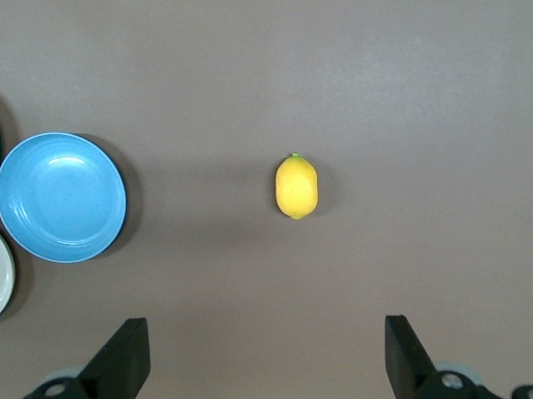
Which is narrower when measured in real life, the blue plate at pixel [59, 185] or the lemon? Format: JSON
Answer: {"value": "lemon"}
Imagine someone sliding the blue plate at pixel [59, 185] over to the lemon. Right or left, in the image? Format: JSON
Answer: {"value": "right"}
